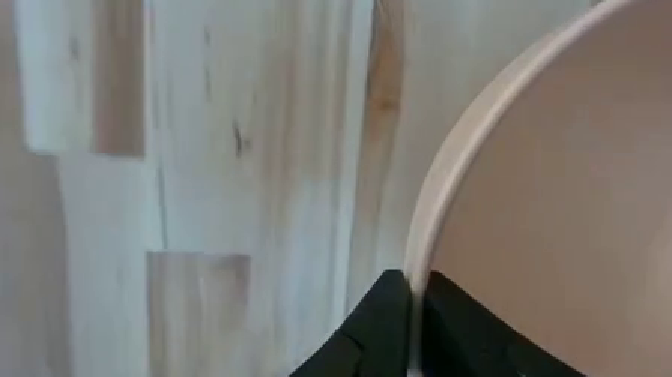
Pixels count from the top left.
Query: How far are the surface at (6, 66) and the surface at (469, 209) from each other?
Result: roughly 186 mm
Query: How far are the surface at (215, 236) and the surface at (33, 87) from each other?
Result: roughly 90 mm
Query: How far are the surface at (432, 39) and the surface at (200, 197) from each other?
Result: roughly 120 mm
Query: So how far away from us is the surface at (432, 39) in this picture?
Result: roughly 208 mm
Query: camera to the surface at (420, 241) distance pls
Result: roughly 94 mm
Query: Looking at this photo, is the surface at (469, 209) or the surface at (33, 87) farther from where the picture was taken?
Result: the surface at (33, 87)
